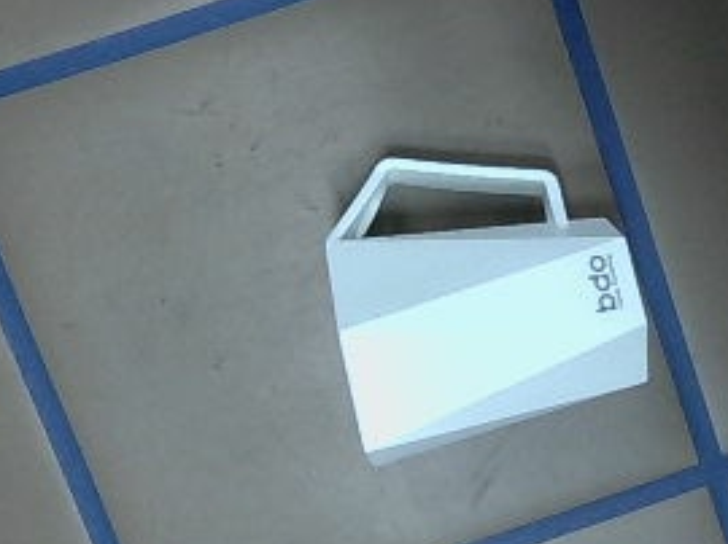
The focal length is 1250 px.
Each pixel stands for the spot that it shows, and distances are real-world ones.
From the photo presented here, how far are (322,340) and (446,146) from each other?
0.288ft

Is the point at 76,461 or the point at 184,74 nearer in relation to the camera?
the point at 184,74

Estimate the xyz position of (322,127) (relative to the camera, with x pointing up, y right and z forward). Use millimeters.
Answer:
(54, -15, 470)

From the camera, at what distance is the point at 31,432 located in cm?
49.8

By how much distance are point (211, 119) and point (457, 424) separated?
148 mm

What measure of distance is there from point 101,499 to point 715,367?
0.241m

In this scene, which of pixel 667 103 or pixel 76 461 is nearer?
pixel 667 103

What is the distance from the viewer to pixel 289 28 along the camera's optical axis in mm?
464

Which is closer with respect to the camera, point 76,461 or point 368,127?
point 368,127

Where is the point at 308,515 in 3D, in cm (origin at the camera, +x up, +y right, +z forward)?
(-9.4, -2.0, 49.7)

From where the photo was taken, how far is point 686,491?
1.598ft

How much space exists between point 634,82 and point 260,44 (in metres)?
0.139

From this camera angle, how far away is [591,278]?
416 mm

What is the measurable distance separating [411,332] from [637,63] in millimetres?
140

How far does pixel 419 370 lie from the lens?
410mm

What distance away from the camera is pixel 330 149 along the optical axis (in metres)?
0.471

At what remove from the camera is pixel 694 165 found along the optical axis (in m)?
0.464

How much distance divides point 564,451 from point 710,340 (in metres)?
0.072

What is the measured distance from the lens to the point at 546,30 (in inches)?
18.04

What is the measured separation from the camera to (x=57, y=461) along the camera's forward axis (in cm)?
50.0

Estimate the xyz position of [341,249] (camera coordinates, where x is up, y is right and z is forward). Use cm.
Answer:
(0.8, -0.7, 43.0)
